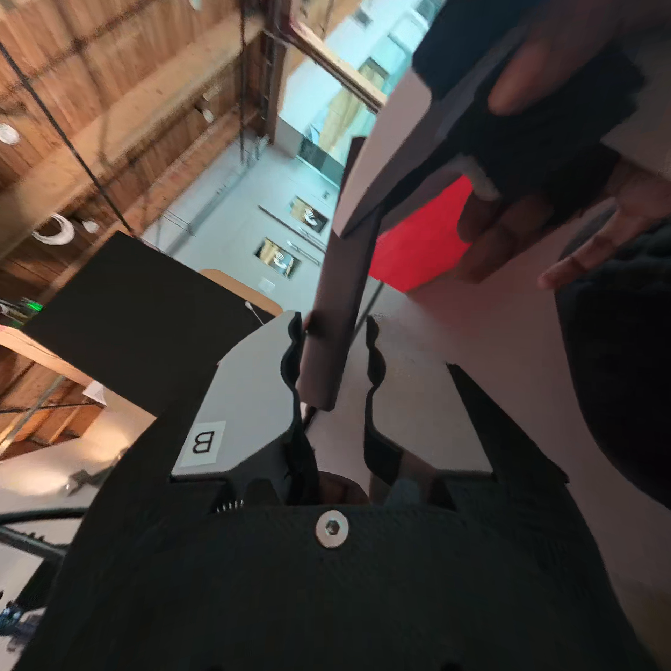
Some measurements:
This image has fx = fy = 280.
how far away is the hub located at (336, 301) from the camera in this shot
The depth is 125 millimeters.
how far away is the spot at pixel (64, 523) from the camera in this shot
The depth is 3657 millimeters.
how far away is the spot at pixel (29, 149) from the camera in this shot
The depth is 2431 millimeters.
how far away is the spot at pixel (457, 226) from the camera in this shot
The depth is 130 millimeters.
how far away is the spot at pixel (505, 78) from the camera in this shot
The depth is 75 millimeters.
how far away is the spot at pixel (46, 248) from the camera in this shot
The depth is 3138 millimeters.
